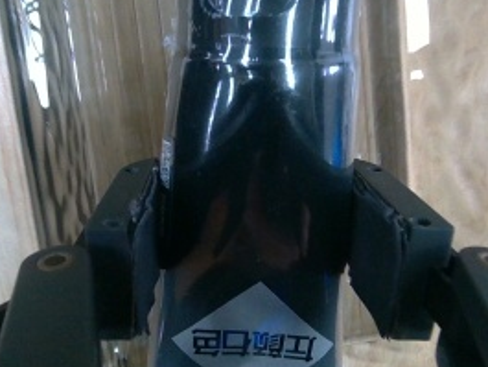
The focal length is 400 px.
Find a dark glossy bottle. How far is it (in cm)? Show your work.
Location: (262, 104)
Edge pixels: (162, 160), (346, 169)
Size in pixels = √((346 − 162)² + (169 − 160)²) = 184 px
Physical size ≈ 3.9 cm
Distance from the camera = focal length × physical size / size in pixels = 400 × 3.9 / 184 = 8.5 cm
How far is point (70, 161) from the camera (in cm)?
17.4
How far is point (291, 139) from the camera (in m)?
0.078
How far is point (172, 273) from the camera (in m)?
0.085
